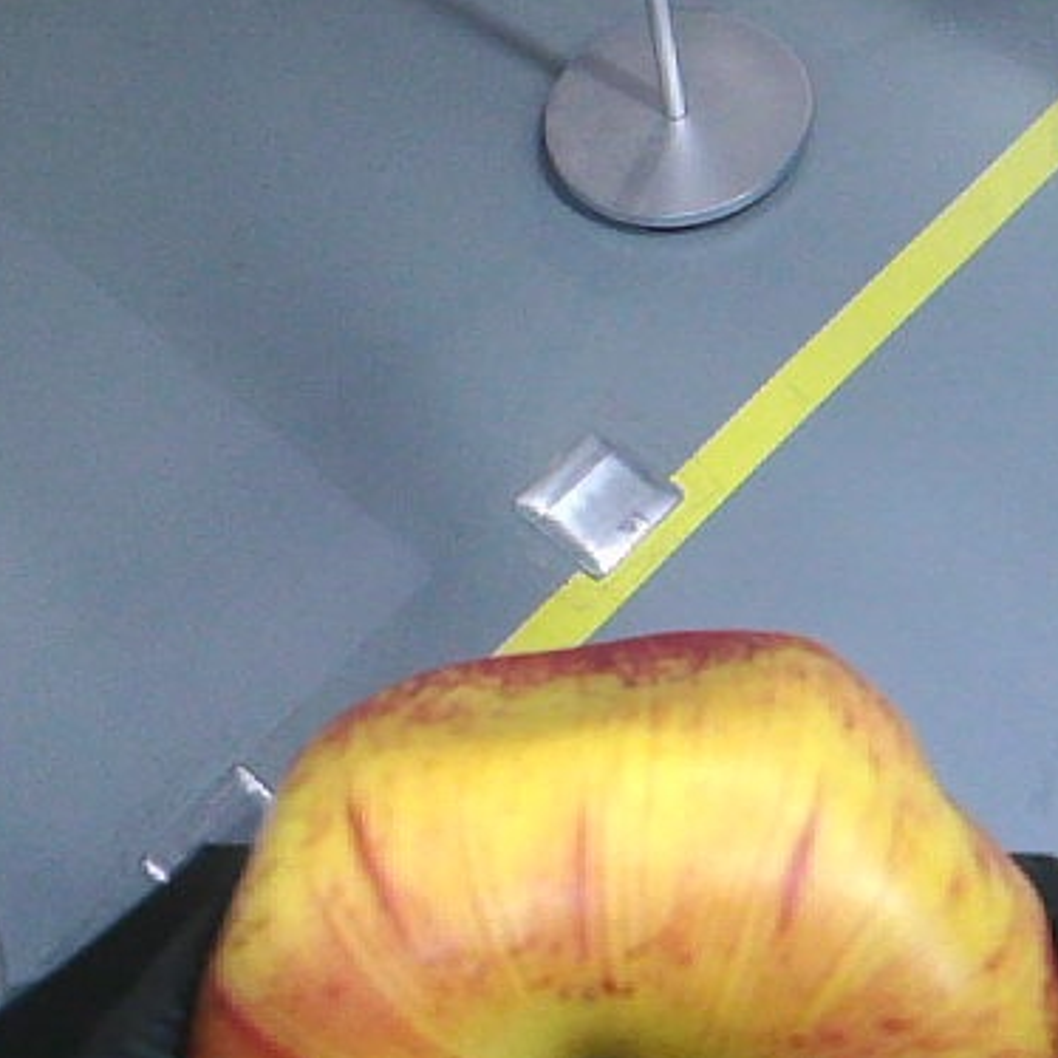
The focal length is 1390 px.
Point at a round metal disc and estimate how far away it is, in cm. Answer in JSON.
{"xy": [643, 168], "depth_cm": 143.2}
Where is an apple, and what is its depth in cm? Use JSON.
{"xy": [629, 1002], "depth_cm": 9.5}
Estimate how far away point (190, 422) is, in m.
1.397
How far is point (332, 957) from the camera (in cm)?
9.4
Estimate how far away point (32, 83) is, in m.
1.654
